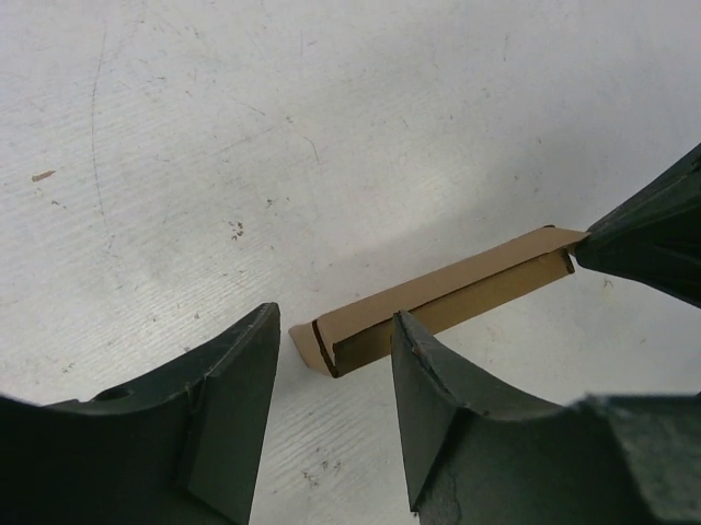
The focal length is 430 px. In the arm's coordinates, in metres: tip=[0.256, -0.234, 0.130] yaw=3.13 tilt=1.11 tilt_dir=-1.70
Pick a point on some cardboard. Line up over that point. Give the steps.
Cardboard: pixel (344, 339)
Spot straight below the gripper: (317, 324)
Gap right in the image: about 0.010 m
Gap up in the image: about -0.007 m
Image right, in the arm's axes = (cos(yaw), sin(yaw)) = (cos(3.13), sin(3.13)) = (-1.000, 0.012)
Image up, in the arm's axes = (-sin(yaw), cos(yaw)) = (-0.012, -1.000)
Move = gap right * image right + gap up * image up = 0.010 * (-1.000, 0.012) + (-0.007) * (-0.012, -1.000) = (-0.010, 0.007) m
Target = tip + move = (0.256, -0.234) + (-0.010, 0.007) = (0.246, -0.227) m
Distance to move = sqrt((-0.010)^2 + 0.007^2) = 0.012 m
Already lined up (within 0.02 m)? 0.012 < 0.02, so yes
